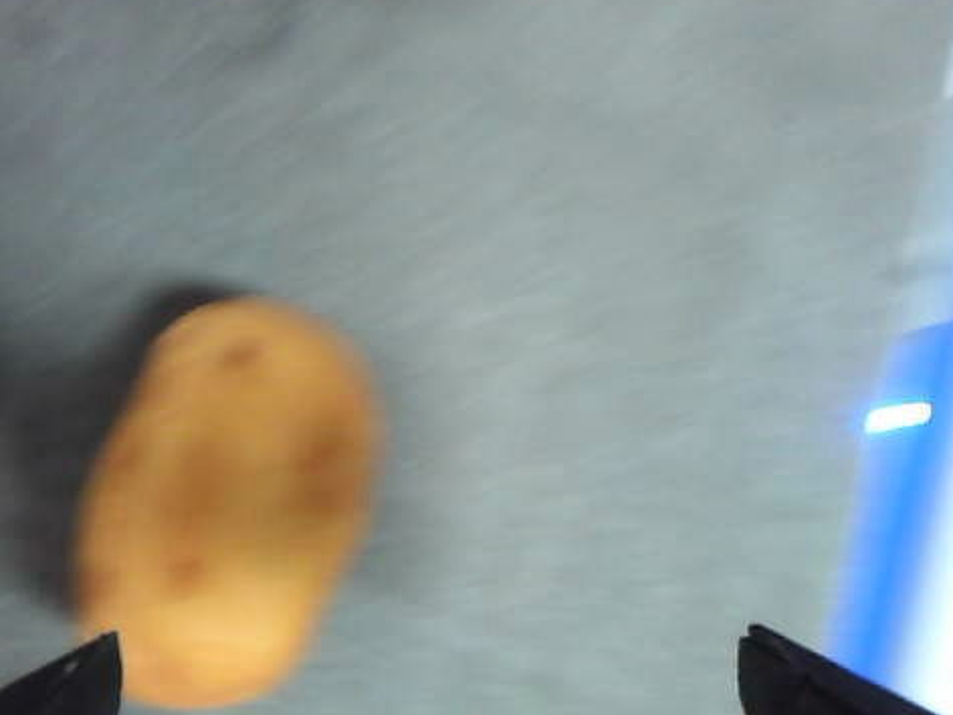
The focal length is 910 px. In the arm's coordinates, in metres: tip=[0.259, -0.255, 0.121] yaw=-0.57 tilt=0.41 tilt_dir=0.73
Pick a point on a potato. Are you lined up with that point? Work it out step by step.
Potato: at (227, 499)
Spot straight below the gripper: (384, 591)
Offset right in the picture: about -0.035 m
Offset up in the picture: about 0.024 m
Picture right, in the arm's axes = (cos(yaw), sin(yaw)) = (cos(-0.57), sin(-0.57)) = (0.842, -0.540)
Picture up, in the arm's axes = (-sin(yaw), cos(yaw)) = (0.540, 0.842)
Move = offset right * picture right + offset up * picture up = -0.035 * (0.842, -0.540) + 0.024 * (0.540, 0.842) = (-0.017, 0.039) m
Target = tip + move = (0.259, -0.255) + (-0.017, 0.039) = (0.242, -0.216) m
Length of the move = sqrt((-0.017)^2 + 0.039^2) = 0.043 m
Lined up (within 0.02 m)? 0.043 >= 0.02, so no
